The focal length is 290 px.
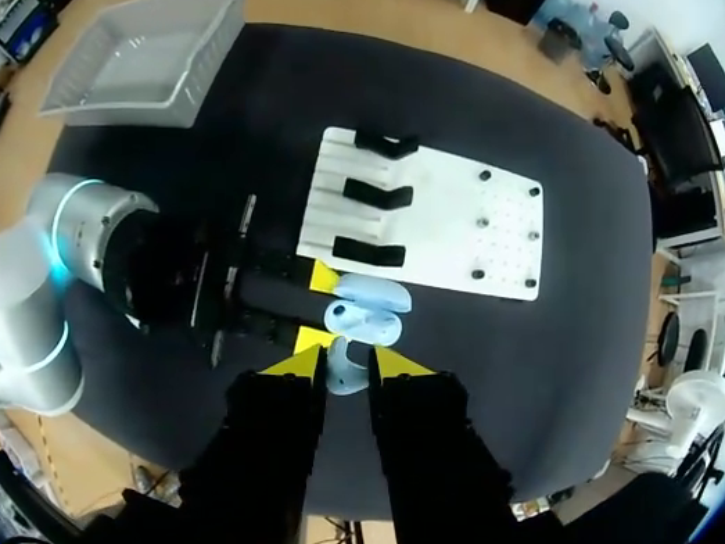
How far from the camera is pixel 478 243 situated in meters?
0.32

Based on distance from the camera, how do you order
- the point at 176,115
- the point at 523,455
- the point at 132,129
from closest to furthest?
the point at 176,115 < the point at 132,129 < the point at 523,455

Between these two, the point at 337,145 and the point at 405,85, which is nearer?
the point at 337,145

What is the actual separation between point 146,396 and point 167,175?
0.913ft

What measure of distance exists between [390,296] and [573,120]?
1.579 feet

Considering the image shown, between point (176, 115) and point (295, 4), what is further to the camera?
point (295, 4)

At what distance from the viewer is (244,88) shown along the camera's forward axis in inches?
11.94

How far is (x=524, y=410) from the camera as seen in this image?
0.32 m

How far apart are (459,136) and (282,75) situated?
24.6 cm

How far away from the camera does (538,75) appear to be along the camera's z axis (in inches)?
48.37

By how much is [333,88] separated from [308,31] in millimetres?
128

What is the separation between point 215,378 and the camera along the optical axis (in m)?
0.28

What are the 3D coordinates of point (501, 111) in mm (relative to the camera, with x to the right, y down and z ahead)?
(202, -225, 343)

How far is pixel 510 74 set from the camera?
1.20m

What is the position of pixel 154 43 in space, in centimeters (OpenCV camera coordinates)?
(-36.4, -38.1, 29.0)

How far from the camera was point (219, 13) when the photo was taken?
22.4 cm

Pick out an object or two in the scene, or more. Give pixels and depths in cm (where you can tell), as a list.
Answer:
- light blue earbud (344, 360)
- open case (368, 311): 18.4 cm

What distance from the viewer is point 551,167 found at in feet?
1.14
